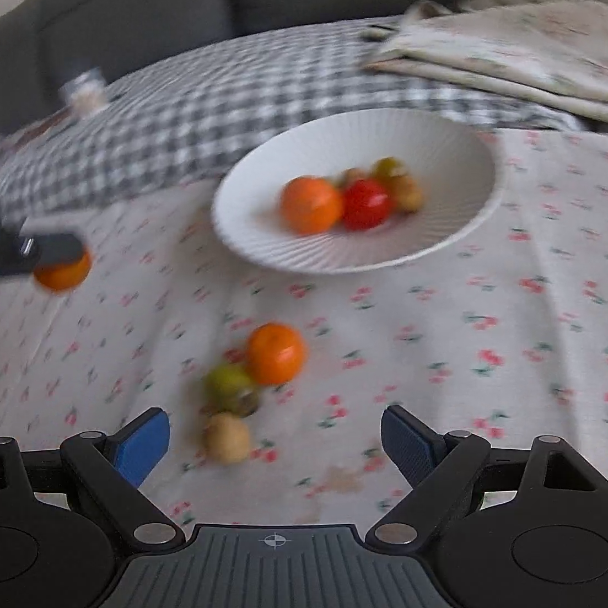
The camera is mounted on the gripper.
Compare the depth of the green fruit seen at (231, 389) and the white ribbed bowl. Which is farther?
white ribbed bowl

how wide the green fruit seen at (231, 389) is (centimetres)? Roughly is fine.
3

How far is the green fruit seen at (231, 389) from the white ribbed bowl seen at (451, 163) (centimetres)? Roughly is fine.
23

